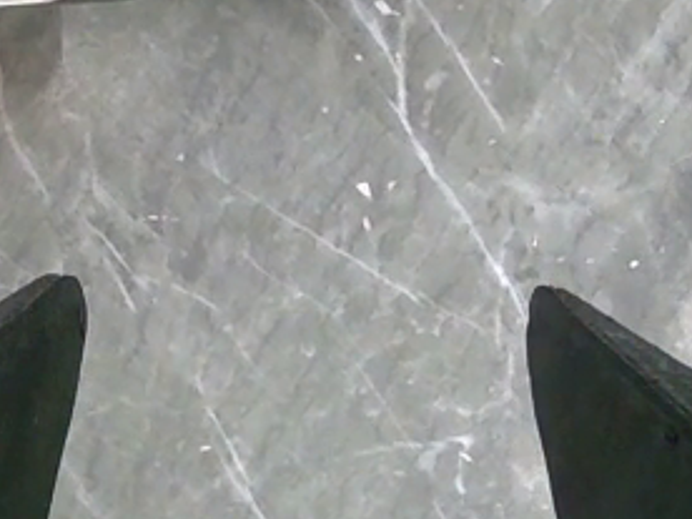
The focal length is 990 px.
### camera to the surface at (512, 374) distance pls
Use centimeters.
about 38.0 centimeters

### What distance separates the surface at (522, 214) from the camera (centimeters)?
about 36.4 centimeters

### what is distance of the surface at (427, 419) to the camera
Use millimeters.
about 389 millimeters

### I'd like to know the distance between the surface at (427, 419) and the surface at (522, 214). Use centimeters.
about 8.9 centimeters

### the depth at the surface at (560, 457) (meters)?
about 0.140 meters

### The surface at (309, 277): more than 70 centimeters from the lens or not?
no

